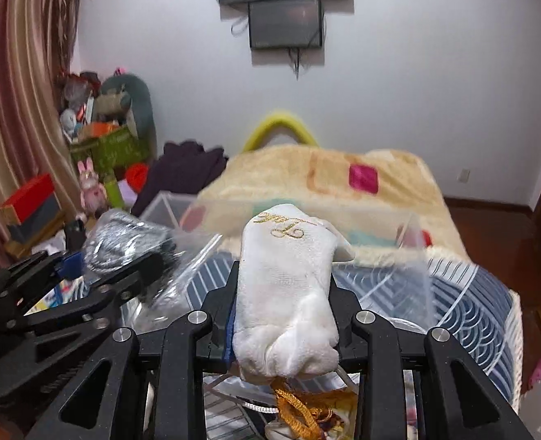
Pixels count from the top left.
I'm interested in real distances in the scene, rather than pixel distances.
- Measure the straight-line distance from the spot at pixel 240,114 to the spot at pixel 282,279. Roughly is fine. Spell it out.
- One hundred fifty-three centimetres.
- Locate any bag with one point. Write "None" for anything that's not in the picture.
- 121,240
